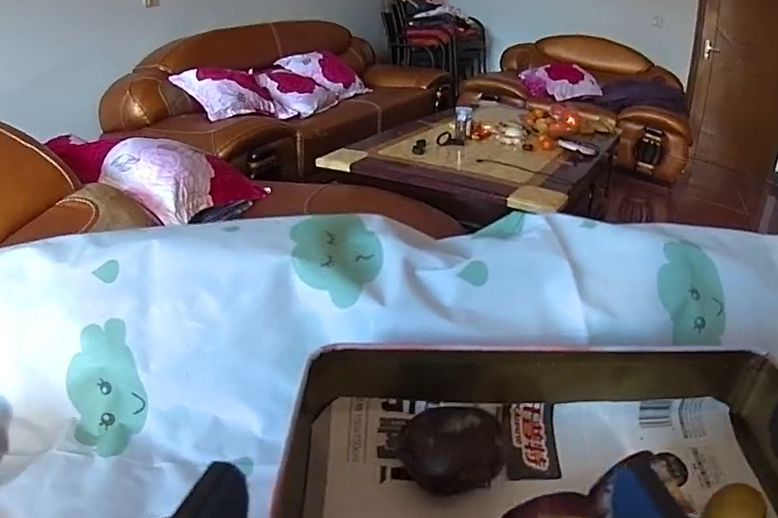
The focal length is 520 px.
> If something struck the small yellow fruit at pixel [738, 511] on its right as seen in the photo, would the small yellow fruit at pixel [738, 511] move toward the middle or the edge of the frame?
the middle
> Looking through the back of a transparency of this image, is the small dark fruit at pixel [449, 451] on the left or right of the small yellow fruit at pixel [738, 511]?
right
